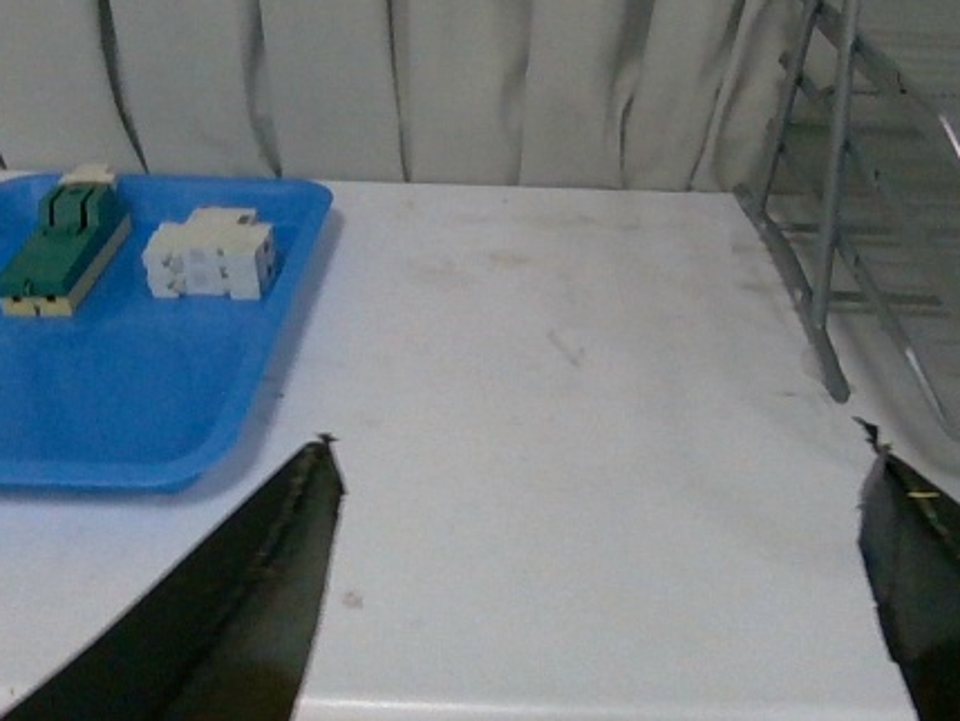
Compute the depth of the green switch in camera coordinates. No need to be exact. 58 cm
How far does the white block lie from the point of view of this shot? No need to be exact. 57 cm
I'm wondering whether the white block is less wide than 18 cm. Yes
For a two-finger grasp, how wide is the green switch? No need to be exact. 5 cm
